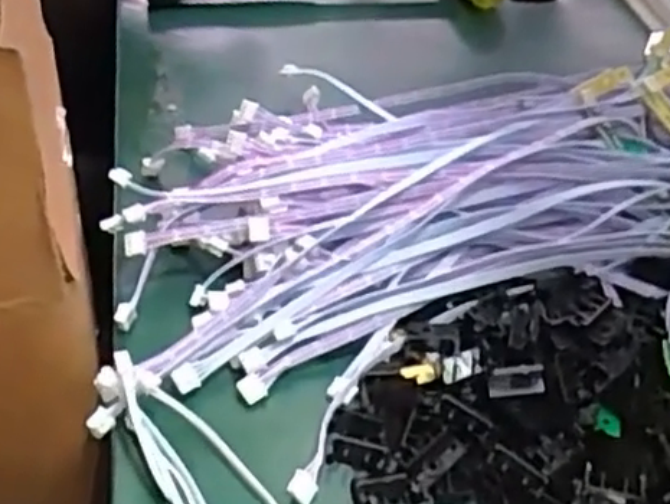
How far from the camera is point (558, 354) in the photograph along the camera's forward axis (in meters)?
0.40

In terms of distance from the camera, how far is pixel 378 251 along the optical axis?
0.45m

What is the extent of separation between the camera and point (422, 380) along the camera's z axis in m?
0.40

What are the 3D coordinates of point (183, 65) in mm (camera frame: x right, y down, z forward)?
(-106, -131, 621)

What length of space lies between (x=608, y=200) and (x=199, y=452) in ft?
0.77

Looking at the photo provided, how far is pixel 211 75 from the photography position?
609mm

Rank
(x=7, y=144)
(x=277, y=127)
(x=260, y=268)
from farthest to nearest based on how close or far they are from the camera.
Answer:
(x=277, y=127) > (x=260, y=268) > (x=7, y=144)

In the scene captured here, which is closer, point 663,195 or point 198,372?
point 198,372

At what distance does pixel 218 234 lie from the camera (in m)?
0.45

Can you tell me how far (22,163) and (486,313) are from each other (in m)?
0.21

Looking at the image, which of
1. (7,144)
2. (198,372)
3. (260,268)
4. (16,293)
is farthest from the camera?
(260,268)

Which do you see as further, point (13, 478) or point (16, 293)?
point (13, 478)

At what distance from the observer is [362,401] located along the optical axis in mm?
406

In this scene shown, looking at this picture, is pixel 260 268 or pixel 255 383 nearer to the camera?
pixel 255 383

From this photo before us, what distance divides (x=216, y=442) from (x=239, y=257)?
4.05 inches

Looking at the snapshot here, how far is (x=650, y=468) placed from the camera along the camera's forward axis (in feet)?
1.24

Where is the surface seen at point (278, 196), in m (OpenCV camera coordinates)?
(-0.029, -0.028, 0.456)

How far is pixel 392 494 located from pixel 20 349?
0.554 feet

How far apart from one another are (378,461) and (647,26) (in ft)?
1.56

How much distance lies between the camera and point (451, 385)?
0.40m

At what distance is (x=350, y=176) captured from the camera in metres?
0.46

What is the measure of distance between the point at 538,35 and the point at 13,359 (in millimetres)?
482

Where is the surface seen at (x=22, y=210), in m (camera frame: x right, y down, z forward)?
(-0.120, -0.016, 0.339)
